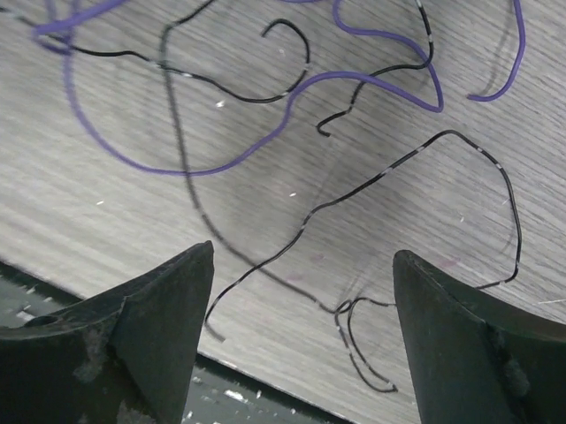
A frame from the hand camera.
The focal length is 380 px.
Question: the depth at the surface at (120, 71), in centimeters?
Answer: About 16.5 centimeters

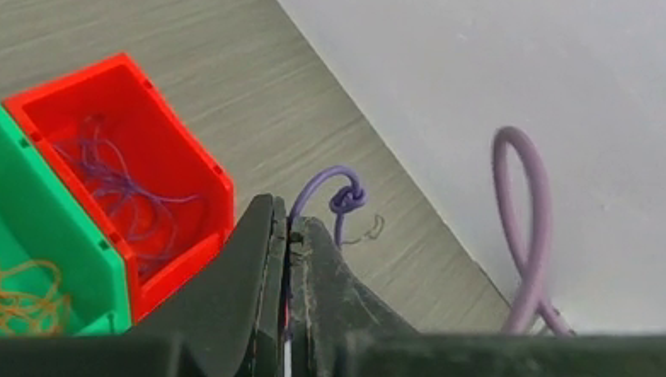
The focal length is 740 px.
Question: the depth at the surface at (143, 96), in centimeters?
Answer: About 57.9 centimeters

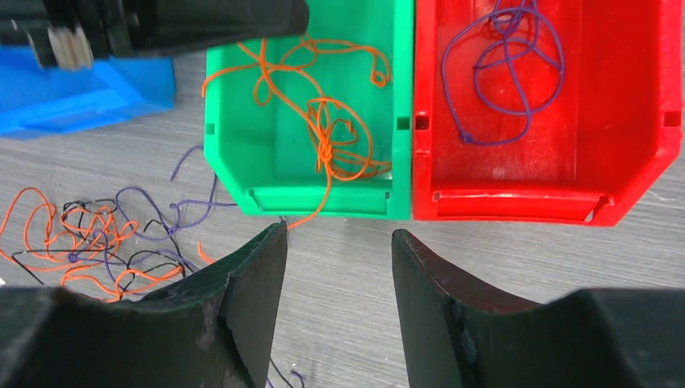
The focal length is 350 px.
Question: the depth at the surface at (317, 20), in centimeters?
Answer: About 26.9 centimeters

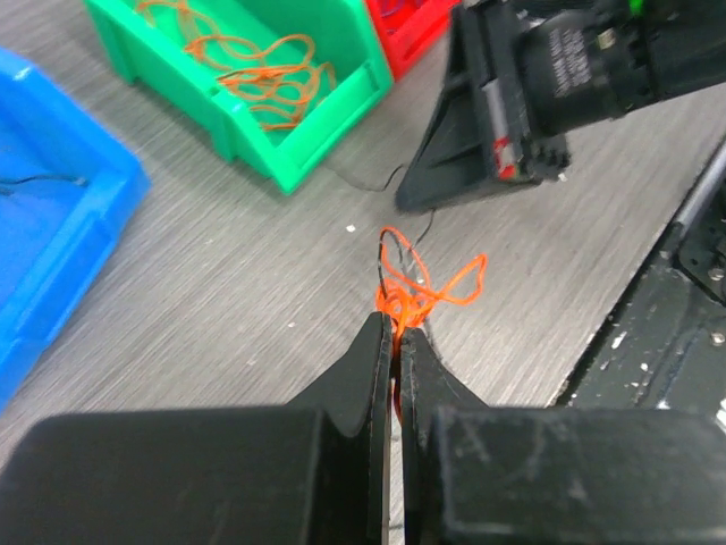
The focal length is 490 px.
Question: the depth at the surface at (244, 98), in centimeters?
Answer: About 36.4 centimeters

